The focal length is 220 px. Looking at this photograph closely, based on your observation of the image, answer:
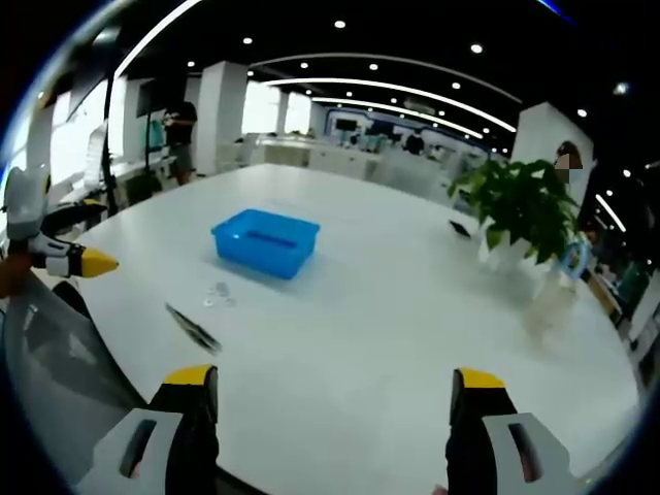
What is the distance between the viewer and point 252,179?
821 millimetres

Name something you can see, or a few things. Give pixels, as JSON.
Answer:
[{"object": "blue container", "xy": [265, 240]}, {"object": "potted plant", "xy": [521, 211]}]

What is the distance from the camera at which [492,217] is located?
42.9cm

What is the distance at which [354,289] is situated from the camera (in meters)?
0.350

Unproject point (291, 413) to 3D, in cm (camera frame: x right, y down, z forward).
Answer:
(-4.1, 14.7, 17.6)

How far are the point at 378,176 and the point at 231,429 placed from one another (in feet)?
5.858

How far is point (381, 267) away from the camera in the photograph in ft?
1.364

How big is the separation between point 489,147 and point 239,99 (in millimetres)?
5364

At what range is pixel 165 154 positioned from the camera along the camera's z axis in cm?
148.6

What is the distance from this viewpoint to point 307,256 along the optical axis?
1.280 feet

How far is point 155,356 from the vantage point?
0.590ft

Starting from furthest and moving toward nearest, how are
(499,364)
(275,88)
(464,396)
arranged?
1. (275,88)
2. (499,364)
3. (464,396)

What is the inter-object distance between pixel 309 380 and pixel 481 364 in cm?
24.6

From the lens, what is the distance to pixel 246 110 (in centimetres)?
332.3

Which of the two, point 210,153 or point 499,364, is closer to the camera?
point 499,364

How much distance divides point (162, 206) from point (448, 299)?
0.812m

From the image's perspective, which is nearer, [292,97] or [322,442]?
[322,442]

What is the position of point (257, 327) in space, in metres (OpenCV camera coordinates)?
(-0.096, 0.081, 0.257)
